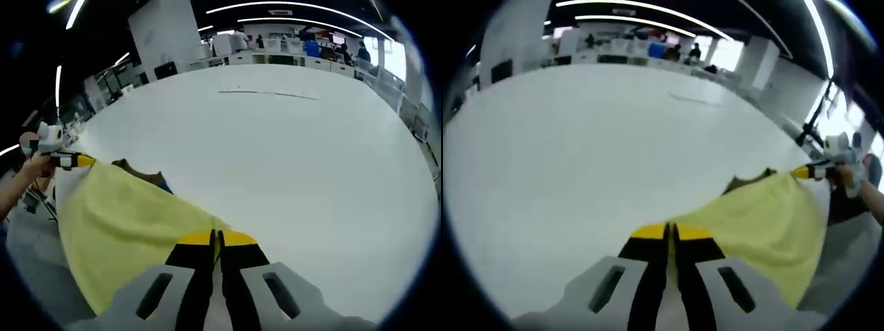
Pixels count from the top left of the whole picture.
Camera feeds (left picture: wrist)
Hey, which is nearer the camera, the garment at (123, 221) or the spot at pixel (169, 241)?
a: the spot at pixel (169, 241)
b: the garment at (123, 221)
a
Hey, which is nearer the camera, the spot at pixel (125, 189) or the spot at pixel (300, 166)?
a: the spot at pixel (125, 189)
b: the spot at pixel (300, 166)
b
Hey, which is nearer the camera, the spot at pixel (308, 66) or the spot at pixel (166, 219)?
a: the spot at pixel (308, 66)
b: the spot at pixel (166, 219)
b
